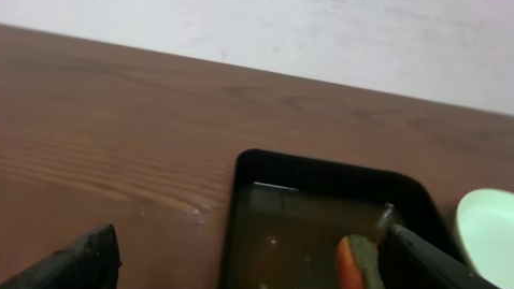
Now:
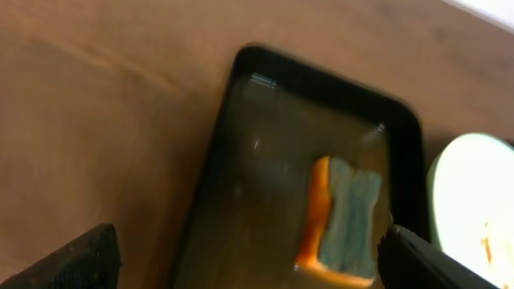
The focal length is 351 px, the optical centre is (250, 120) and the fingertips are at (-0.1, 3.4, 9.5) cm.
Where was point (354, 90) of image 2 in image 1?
[351, 173]
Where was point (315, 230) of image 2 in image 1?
out of view
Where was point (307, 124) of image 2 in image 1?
[317, 215]
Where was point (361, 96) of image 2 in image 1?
[360, 177]
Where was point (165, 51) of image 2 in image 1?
[170, 176]
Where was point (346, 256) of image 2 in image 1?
out of view
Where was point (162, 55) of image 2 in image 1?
[169, 180]
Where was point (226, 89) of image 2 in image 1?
[232, 196]
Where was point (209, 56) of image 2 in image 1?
[211, 174]
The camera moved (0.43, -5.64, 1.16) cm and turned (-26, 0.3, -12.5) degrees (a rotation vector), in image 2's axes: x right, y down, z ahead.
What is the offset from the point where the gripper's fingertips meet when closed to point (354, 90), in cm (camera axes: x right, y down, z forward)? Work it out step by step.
Match in image 1: (351, 173)
Lens distortion: small
With the camera's turn undone = (351, 173) rotated by (26, -0.3, 12.5) degrees = (355, 33)
Disparity in y = 33 - 90 = -57 px
Pixels from centre = 33 - 120 = -87 px
Depth = (focal length × move down - pixels from centre × move ahead) / disparity = (351 × (-5.64) - (-87) × 1.16) / (-57) = (-1979.64 - (-100.92)) / (-57) = -1878.72 / (-57) = 33.0 cm
Right of the camera = (x - centre x) × depth / focal length = (354 - 250) × 33.0 / 351 = 9.8 cm
Down from the camera = (y - centre y) × depth / focal length = (90 - 120) × 33.0 / 351 = -2.8 cm
Offset = (right, down, depth) - fingertips = (9.8, -2.8, 33.0) - (-0.1, 3.4, 9.5) = (9.9, -6.2, 23.5) cm
If I closed now, would that point be between the fingertips? no
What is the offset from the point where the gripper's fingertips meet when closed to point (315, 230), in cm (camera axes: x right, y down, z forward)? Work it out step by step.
Match in image 1: out of view, so can't triangulate
Depth by eye ≈ 26.2 cm
Right of the camera = (x - centre x) × depth / focal length = (315 - 250) × 26.2 / 351 = 4.9 cm
Down from the camera = (y - centre y) × depth / focal length = (230 - 120) × 26.2 / 351 = 8.2 cm
Offset = (right, down, depth) - fingertips = (4.9, 8.2, 26.2) - (-0.1, 3.4, 9.5) = (5.0, 4.8, 16.7) cm
If I closed now, would that point be between the fingertips? no
